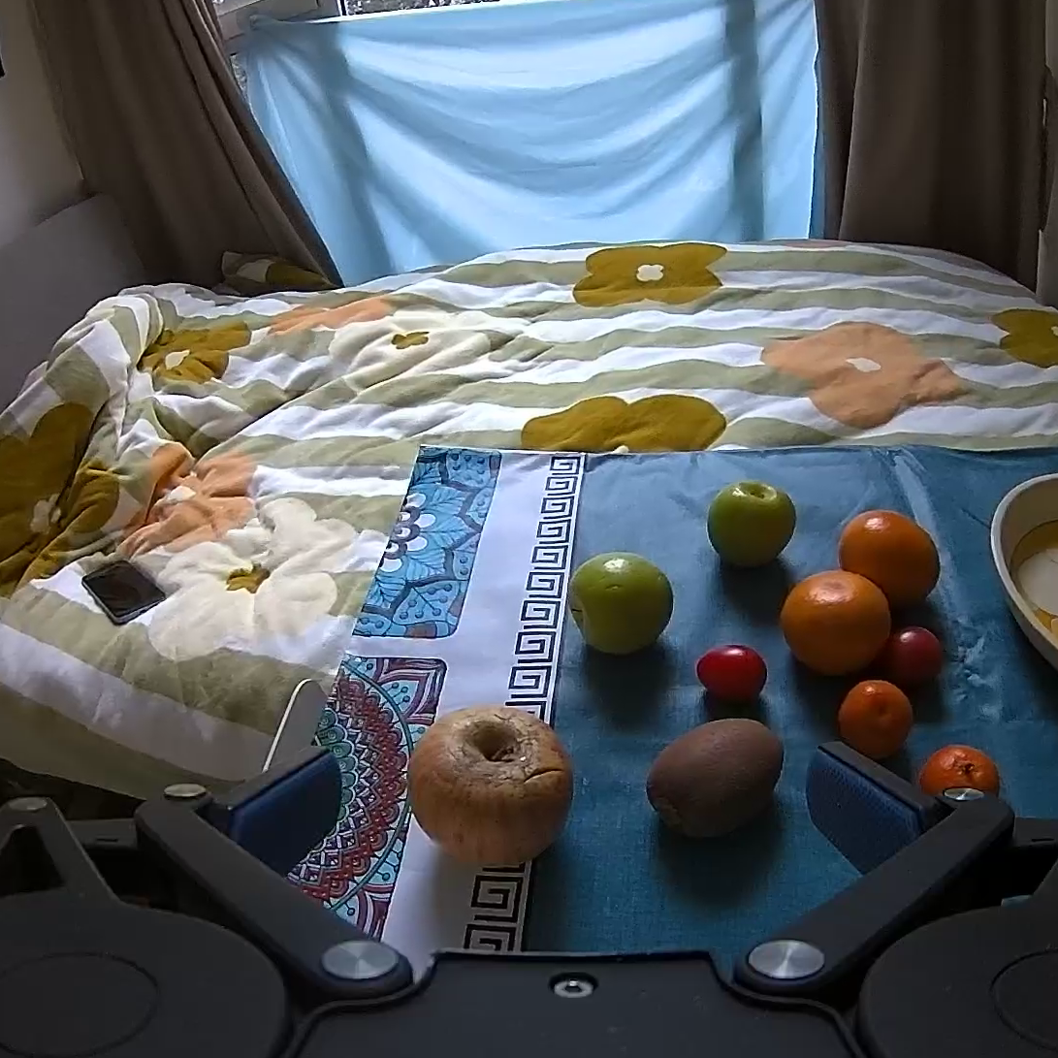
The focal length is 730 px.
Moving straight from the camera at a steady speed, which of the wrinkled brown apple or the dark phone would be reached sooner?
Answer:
the wrinkled brown apple
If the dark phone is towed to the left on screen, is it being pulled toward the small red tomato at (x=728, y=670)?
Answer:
no
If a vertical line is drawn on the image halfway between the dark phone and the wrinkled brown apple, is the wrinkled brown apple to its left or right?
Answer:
right
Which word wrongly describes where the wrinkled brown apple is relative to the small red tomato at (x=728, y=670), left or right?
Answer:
right
